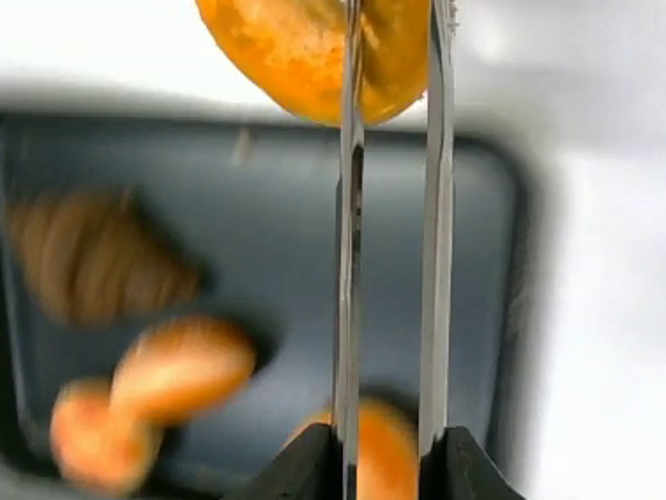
Okay, and how long is the round bun at (189, 364)? 84 mm
I'm about to grab the round bun at (189, 364). How wide is it? 51 mm
